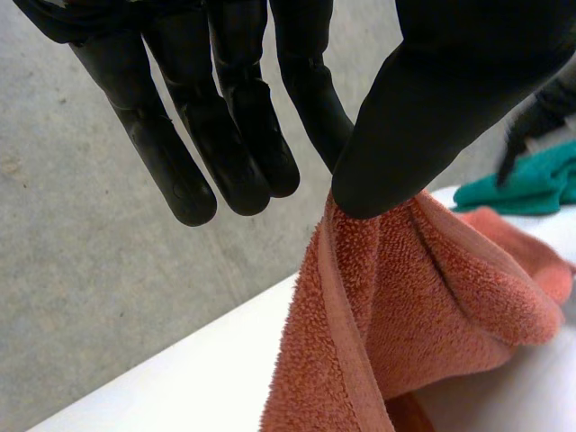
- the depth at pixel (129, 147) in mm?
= 658
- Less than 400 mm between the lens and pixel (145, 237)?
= no
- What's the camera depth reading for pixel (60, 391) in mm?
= 612
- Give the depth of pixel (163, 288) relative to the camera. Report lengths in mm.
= 685
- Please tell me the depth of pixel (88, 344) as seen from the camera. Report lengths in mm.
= 630
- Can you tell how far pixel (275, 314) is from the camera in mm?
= 629
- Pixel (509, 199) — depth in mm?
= 615
